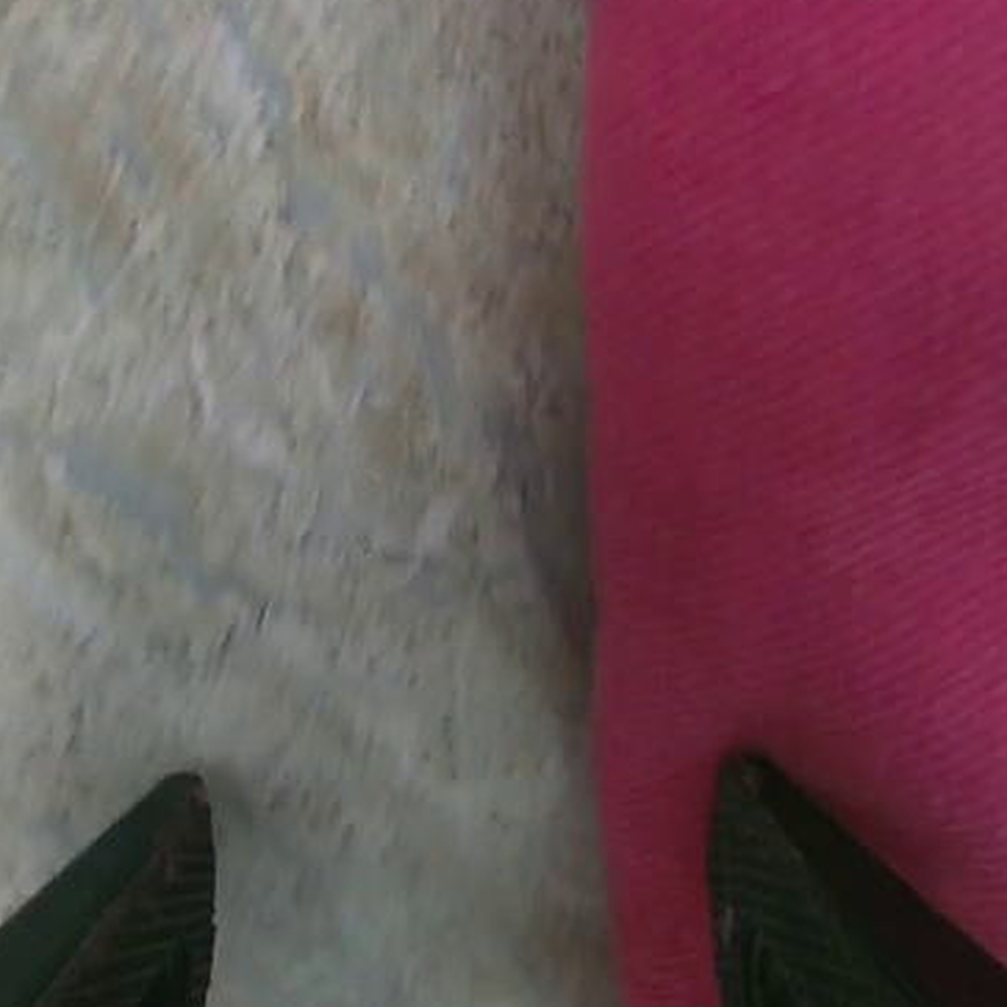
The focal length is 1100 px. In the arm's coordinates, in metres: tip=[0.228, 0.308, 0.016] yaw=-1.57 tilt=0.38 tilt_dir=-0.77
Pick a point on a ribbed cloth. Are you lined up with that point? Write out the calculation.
Ribbed cloth: at (950, 173)
Spot straight below the gripper: (436, 778)
Gap right in the picture ≈ 0.036 m
Gap up in the picture ≈ 0.056 m
Picture right, in the arm's axes = (cos(yaw), sin(yaw)) = (cos(-1.57), sin(-1.57)) = (0.001, -1.000)
Picture up, in the arm's axes = (-sin(yaw), cos(yaw)) = (1.000, 0.001)
Move = gap right · picture right + gap up · picture up = 0.036 · (0.001, -1.000) + 0.056 · (1.000, 0.001) = (0.056, -0.036) m
New position = tip + move = (0.228, 0.308) + (0.056, -0.036) = (0.284, 0.272) m
Distance to move = √(0.056² + (-0.036)²) = 0.067 m
Lined up (within 0.02 m)? 0.067 ≥ 0.02, so no
